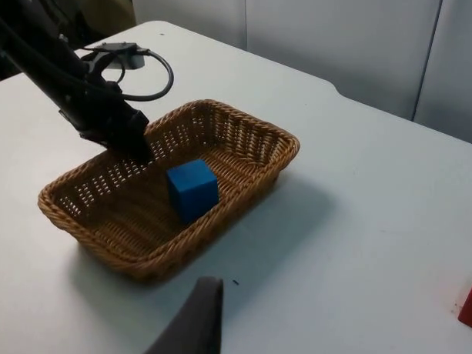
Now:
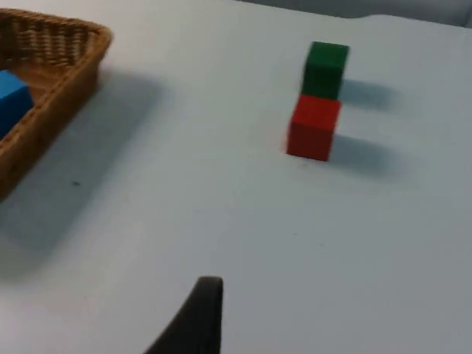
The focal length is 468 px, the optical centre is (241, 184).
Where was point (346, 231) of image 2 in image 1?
out of view
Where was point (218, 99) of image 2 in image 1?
[389, 229]
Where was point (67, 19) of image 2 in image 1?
[261, 122]
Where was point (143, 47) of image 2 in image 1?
[323, 155]
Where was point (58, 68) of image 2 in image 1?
[243, 162]
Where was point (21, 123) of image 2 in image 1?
[205, 217]
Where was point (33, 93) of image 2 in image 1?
[219, 182]
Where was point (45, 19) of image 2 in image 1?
[243, 117]
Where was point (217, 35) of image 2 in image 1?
[400, 158]
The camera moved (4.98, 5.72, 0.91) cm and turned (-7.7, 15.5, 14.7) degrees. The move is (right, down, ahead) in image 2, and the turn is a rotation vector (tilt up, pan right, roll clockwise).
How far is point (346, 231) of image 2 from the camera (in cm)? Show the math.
Same point in image 1: out of view, so can't triangulate
Depth ≈ 46.7 cm
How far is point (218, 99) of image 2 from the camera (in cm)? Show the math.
Same point in image 1: (389, 229)
Lens distortion: small
Without the rotation = (389, 229) rotated by (7.7, -15.5, -14.7) degrees = (257, 144)
Parallax in y = 144 − 99 = 45 px
Pixels from centre = 144 − 184 = -40 px
Depth = (focal length × move down − pixels from centre × move ahead) ÷ parallax = (468 × 5.72 − (-40) × 0.91) ÷ 45 = (2676.96 − (-36.4)) ÷ 45 = 2713.36 ÷ 45 = 60.3 cm
